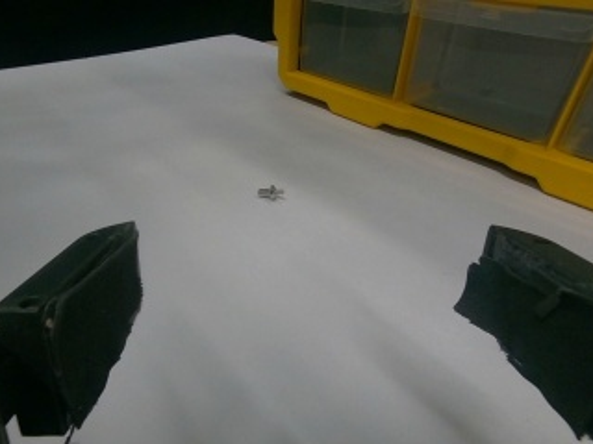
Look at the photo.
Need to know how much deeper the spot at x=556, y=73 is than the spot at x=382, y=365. 9.6 centimetres.
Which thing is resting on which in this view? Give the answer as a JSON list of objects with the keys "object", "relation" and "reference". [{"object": "small metal part", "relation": "on", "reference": "white surface"}, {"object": "yellow drawer unit", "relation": "on", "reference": "white surface"}]
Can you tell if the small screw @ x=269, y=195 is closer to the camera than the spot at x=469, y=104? Yes.
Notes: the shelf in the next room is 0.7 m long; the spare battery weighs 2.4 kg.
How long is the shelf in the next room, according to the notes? The shelf in the next room is 0.7 m long.
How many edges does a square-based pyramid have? A square-based pyramid has eight edges.
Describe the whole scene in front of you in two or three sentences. Your two dark gripper fingers reach in from the left and right over a plain white surface. A tiny silvery metal part lies on the surface between them. At the upper right stands a yellow unit with see-through drawer fronts, and the background at the upper left is dark.
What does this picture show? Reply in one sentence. A small metal piece lies on a white surface between two dark gripper fingers, with a yellow-framed unit of clear drawers behind it.
